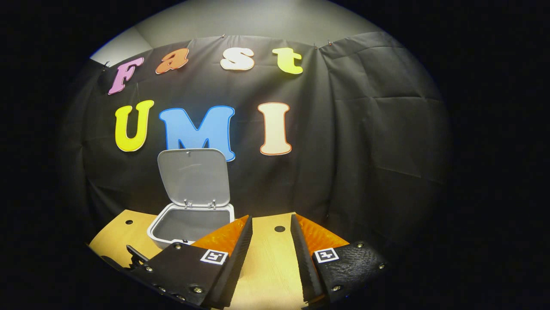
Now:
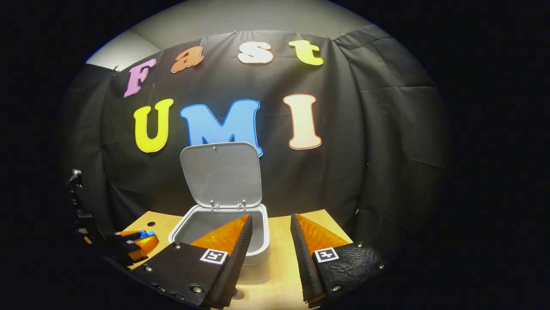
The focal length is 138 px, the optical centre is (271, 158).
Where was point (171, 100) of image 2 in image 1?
[152, 102]
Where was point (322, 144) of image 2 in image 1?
[291, 151]
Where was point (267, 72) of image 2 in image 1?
[246, 79]
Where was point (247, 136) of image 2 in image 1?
[221, 141]
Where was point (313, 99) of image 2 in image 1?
[286, 107]
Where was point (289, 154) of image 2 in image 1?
[260, 159]
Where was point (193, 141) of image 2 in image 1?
[169, 143]
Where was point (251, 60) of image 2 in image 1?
[232, 67]
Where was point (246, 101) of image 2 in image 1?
[222, 107]
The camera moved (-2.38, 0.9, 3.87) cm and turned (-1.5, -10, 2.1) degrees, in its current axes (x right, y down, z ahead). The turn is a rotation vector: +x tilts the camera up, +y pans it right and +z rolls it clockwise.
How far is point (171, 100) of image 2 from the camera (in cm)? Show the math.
Same point in image 1: (152, 102)
Lens distortion: too large to triangulate
Estimated depth ≈ 47.7 cm
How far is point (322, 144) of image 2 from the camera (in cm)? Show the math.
Same point in image 1: (291, 151)
Lens distortion: small
Without the rotation = (291, 151) rotated by (1.5, 10, -2.1) degrees = (316, 146)
Shift in x = 316 - 322 = -6 px, too small to triangulate
Estimated depth ≈ 66.3 cm
